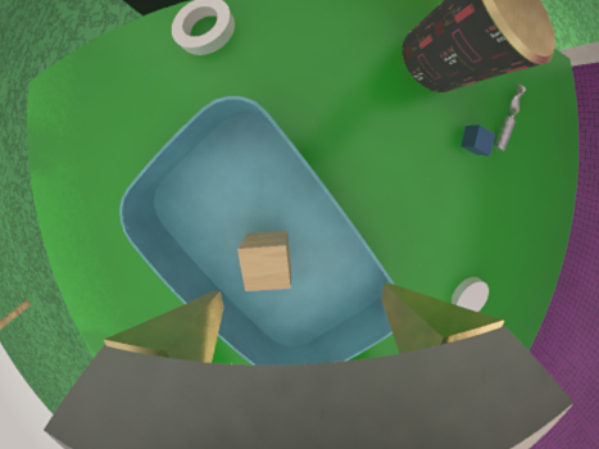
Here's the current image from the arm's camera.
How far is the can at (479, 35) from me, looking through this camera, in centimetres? The camera is 8.5cm from the can at (479, 35).
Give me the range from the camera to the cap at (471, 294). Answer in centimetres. The camera is 23.1cm from the cap at (471, 294).
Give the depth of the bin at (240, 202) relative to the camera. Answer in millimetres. The depth is 210mm.
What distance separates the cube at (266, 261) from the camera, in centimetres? 18.6cm.
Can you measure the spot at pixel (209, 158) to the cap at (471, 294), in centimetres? Looks like 30.2cm.
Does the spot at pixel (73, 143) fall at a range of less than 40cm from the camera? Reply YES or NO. YES
